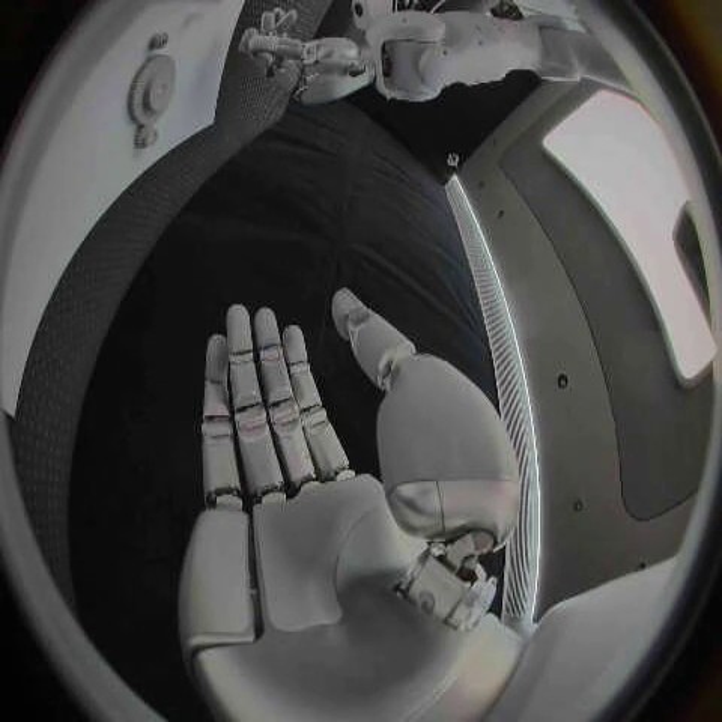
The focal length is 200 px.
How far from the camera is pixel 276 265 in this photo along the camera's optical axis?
0.601 m

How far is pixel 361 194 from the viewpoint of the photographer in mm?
984

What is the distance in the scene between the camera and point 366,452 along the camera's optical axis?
613mm

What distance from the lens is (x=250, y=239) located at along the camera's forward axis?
56.7cm

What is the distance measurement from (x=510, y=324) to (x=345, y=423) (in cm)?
138.9

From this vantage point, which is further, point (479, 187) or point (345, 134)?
point (479, 187)

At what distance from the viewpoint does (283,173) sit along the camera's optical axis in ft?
2.338

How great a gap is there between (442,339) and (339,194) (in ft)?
2.654

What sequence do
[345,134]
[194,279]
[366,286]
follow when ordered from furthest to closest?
[345,134] > [366,286] > [194,279]

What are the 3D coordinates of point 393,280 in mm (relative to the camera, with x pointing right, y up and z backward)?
(176, 298, -923)

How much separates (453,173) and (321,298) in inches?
97.64

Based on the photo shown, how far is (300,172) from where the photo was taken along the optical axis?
0.770 m

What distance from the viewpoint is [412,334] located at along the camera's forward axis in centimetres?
89.8

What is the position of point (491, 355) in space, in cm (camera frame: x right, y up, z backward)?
(103.6, 2.0, -135.5)

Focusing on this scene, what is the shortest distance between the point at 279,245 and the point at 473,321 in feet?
4.367

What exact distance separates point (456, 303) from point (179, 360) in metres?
1.444

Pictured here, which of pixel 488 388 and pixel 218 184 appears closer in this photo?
pixel 218 184

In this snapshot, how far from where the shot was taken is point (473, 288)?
151.2 centimetres

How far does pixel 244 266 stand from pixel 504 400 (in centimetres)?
156.2

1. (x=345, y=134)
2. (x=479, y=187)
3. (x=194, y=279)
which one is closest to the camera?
(x=194, y=279)

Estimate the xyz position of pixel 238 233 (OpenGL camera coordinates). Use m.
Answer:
(-0.384, 0.327, -0.546)

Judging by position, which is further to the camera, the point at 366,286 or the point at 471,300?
the point at 471,300

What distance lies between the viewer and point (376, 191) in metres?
1.082
